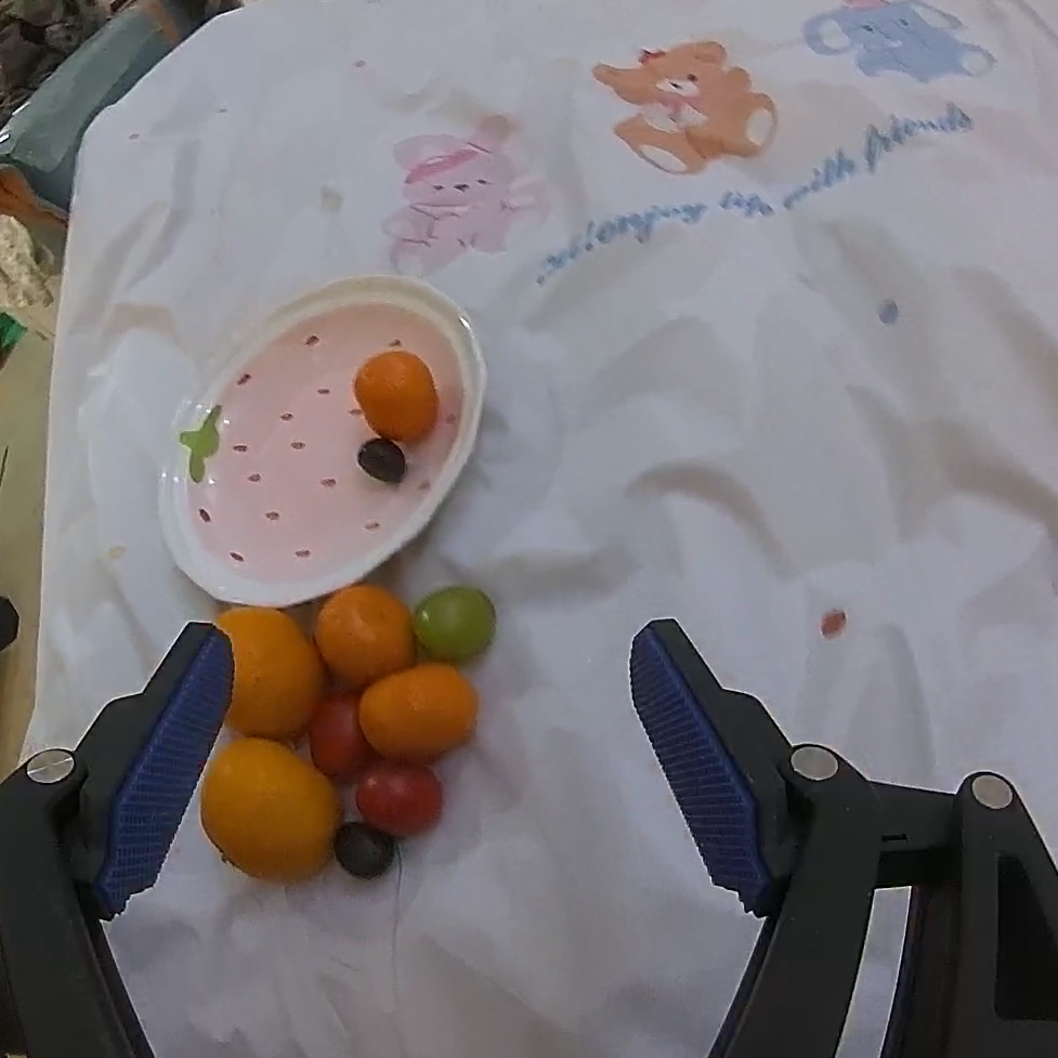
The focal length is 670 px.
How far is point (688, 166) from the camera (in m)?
0.328
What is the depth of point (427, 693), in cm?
23.5
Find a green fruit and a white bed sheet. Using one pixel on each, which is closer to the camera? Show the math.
Green fruit: pixel (455, 619), depth: about 25.7 cm
White bed sheet: pixel (990, 390), depth: about 18.6 cm
Depths: 18.6 < 25.7
Answer: white bed sheet
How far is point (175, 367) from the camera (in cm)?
45.7
